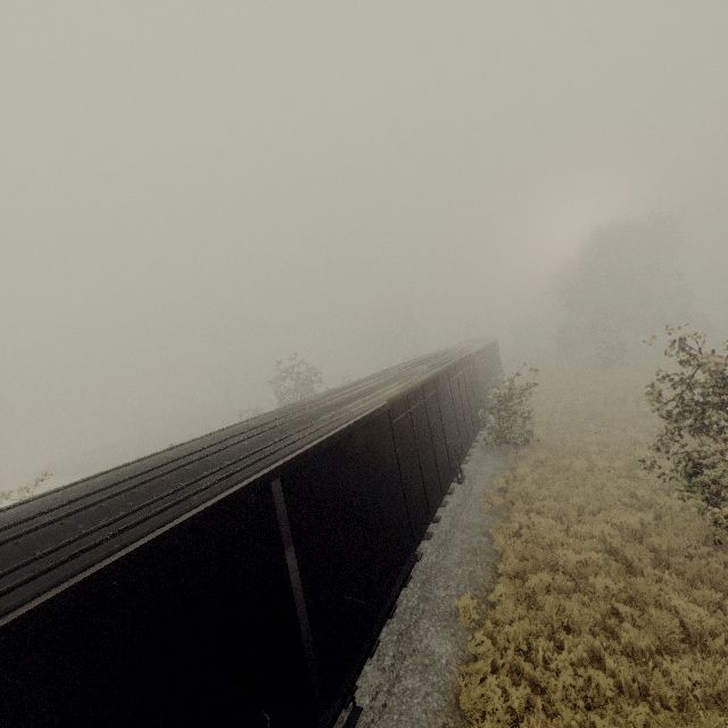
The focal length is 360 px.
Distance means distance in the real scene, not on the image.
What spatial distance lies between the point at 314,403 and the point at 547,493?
32.8ft

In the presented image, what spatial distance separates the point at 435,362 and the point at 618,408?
45.7 ft

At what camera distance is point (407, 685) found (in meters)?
6.64

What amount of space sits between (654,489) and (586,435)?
18.2ft

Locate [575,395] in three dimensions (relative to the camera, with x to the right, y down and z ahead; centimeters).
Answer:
(1510, 224, 2605)

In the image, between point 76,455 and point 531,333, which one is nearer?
point 76,455

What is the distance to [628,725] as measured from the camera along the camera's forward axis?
5680 mm

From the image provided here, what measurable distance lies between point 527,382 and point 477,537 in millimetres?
8681

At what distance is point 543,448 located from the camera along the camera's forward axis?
17.4 meters

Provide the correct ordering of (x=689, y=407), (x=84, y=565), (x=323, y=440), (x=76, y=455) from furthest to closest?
(x=76, y=455)
(x=689, y=407)
(x=323, y=440)
(x=84, y=565)

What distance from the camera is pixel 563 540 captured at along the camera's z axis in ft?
32.9

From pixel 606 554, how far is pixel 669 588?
1753mm

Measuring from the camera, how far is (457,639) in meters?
7.47

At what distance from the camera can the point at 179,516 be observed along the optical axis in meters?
3.51

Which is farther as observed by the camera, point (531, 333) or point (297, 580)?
point (531, 333)

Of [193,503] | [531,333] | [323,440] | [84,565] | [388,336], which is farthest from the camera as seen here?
[531,333]

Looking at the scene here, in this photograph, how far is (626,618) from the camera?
298 inches

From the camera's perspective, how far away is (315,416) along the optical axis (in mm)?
6875

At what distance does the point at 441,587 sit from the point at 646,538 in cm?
567

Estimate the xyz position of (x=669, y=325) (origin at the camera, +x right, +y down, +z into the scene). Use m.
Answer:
(6.98, -0.87, 8.32)

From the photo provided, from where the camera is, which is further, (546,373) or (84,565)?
(546,373)
